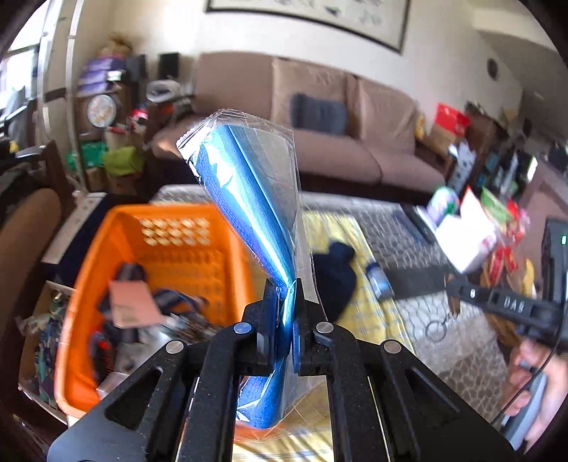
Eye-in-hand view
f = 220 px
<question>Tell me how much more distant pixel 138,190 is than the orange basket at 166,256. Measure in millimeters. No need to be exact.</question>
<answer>Approximately 758mm</answer>
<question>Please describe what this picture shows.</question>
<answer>The picture shows a black gripper holding a shiny blue item in clear plastic in a cluttered living room, with a basket of assorted items below and a sofa in the background.</answer>
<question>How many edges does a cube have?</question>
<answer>Twelve edges.</answer>
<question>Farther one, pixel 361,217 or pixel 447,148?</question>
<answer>Pixel 447,148</answer>
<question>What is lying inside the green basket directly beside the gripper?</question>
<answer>The basket beside the gripper is orange, not green, and it holds assorted items including bundled dark fabric.</answer>
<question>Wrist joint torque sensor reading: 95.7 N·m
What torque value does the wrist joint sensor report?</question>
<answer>The wrist joint sensor reports 95.7 N·m.</answer>
